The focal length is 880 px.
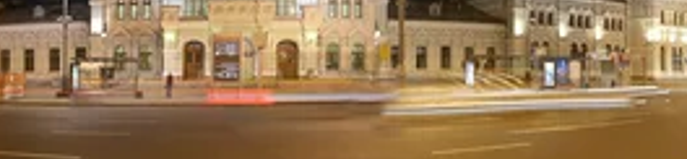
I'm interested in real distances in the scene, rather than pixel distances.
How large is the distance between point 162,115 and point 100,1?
3780 centimetres

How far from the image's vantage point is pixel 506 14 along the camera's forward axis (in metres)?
71.9

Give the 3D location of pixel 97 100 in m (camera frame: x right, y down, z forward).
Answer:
(-10.37, 0.90, 36.48)

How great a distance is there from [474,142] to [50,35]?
55.3 m

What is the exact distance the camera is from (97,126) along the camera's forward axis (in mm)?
19801

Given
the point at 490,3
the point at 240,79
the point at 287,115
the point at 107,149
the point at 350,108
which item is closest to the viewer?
the point at 107,149

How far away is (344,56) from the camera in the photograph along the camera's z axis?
6061cm

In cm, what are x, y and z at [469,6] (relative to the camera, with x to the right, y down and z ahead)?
(1007, -595, 7360)

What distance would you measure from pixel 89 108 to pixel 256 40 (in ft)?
71.7

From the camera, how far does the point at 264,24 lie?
5794 cm

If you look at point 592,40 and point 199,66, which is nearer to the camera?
point 199,66

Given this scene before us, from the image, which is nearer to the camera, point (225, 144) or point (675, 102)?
point (225, 144)

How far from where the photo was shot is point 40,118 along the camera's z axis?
75.1 feet

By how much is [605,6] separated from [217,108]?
183ft

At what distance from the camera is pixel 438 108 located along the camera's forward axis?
84.2ft

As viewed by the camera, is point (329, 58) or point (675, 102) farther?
point (329, 58)

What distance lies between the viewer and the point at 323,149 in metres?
14.1

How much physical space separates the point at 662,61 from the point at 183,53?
46148mm

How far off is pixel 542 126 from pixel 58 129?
421 inches

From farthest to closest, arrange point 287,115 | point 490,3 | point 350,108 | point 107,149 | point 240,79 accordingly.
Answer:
point 490,3 → point 240,79 → point 350,108 → point 287,115 → point 107,149

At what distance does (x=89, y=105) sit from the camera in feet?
108

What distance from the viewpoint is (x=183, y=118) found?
2415 centimetres

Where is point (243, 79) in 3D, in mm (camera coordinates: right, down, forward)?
(-6503, 5, 57012)
